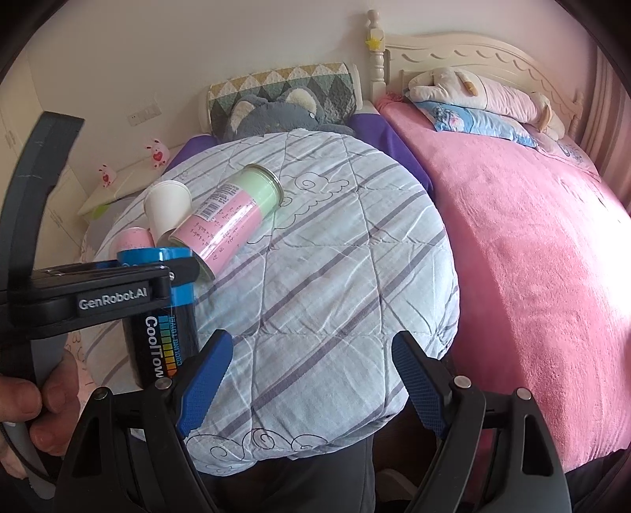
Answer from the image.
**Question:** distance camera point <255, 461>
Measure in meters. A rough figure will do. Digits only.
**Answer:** 0.16

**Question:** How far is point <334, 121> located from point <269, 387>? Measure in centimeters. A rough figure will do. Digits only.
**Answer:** 102

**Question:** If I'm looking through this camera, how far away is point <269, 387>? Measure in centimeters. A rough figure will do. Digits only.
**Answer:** 18

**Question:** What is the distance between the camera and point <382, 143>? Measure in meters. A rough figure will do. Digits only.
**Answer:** 0.67

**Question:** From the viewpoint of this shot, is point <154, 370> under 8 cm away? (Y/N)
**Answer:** N.

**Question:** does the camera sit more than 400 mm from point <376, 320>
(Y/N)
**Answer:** N.

